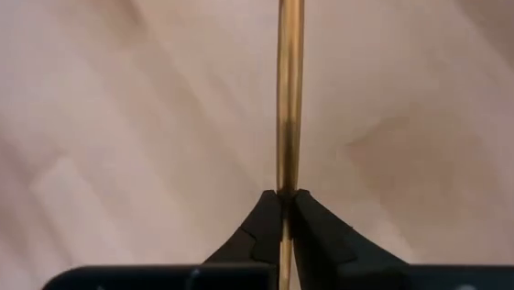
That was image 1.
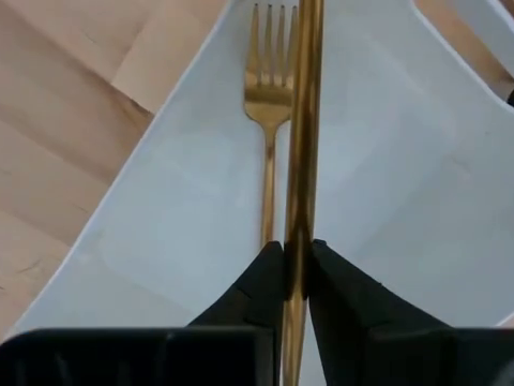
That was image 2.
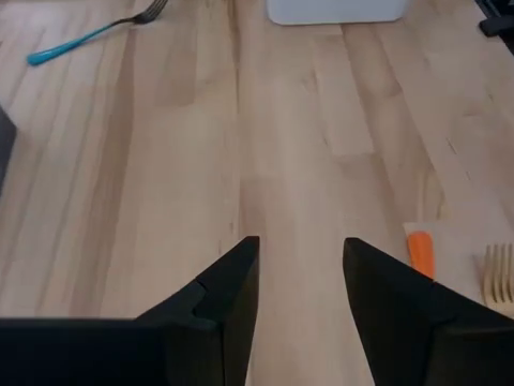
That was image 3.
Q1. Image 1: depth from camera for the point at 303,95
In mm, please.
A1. 135 mm

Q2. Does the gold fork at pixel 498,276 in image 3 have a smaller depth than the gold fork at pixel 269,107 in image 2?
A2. no

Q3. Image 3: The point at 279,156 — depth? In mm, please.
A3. 342 mm

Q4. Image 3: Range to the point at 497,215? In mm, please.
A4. 293 mm

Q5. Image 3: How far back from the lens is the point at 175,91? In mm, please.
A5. 400 mm

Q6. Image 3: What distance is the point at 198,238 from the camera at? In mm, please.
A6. 302 mm

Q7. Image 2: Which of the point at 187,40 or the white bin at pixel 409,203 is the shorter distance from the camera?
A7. the point at 187,40

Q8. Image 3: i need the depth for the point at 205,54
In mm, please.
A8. 431 mm

